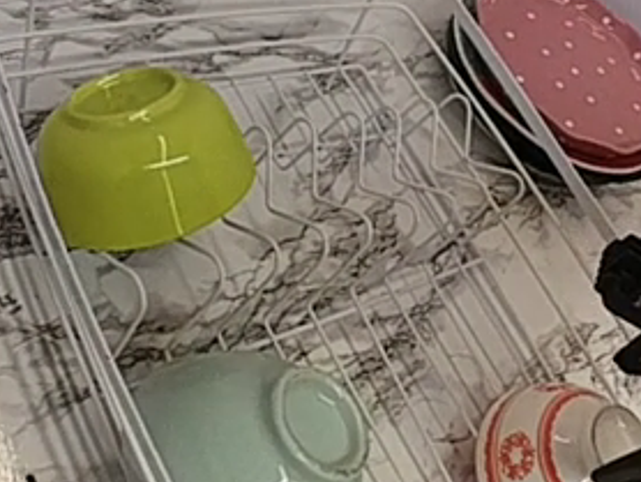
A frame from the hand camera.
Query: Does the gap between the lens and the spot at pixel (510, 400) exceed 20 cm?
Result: yep
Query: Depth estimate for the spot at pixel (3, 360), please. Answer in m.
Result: 0.371
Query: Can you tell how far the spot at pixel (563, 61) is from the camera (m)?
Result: 0.612
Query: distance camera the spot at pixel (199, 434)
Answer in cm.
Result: 30.5
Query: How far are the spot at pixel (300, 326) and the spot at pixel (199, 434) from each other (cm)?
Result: 15.7
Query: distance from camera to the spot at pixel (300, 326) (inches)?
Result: 17.9
